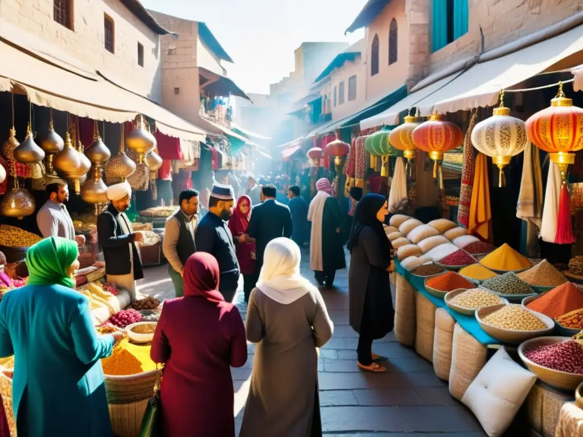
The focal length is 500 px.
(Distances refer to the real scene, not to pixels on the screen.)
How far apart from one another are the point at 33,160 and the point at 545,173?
5.35 meters

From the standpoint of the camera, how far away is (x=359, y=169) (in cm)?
1023

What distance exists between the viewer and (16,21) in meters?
7.36

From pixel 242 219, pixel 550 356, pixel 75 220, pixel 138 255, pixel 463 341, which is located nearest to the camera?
pixel 550 356

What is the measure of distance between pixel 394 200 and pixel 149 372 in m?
6.25

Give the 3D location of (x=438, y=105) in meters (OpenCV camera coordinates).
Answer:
(1.72, -1.33, 5.93)

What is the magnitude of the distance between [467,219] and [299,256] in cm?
391

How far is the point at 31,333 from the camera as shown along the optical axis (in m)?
2.64

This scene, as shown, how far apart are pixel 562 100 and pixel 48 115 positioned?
693cm

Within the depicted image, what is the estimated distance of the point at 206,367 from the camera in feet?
9.07

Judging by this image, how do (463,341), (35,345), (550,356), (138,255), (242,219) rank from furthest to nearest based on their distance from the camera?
(242,219), (138,255), (463,341), (550,356), (35,345)

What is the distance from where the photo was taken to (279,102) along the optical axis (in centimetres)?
5044

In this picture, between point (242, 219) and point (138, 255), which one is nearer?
point (138, 255)

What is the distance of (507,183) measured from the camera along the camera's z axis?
22.9 ft

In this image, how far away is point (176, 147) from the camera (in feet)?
33.1

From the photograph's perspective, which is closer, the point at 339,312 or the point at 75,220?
the point at 339,312

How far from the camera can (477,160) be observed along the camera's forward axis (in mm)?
6199

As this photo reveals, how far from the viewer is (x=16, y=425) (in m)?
2.75

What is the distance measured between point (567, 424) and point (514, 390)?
63 centimetres

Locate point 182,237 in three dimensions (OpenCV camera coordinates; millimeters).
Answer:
(-1128, 197, 5215)

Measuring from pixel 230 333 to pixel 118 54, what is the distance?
10.7 meters

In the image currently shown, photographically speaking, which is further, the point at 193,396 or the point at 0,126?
the point at 0,126

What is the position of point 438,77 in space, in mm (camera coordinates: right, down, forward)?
(2705, -2590, 9266)
